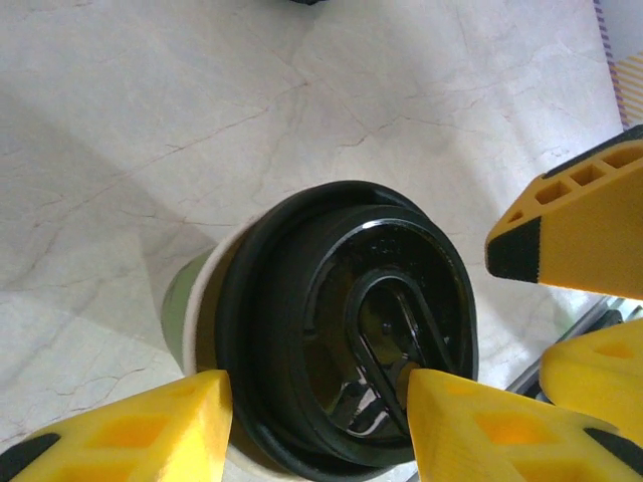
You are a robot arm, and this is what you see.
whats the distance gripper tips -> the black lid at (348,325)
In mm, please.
It measures 18 mm.

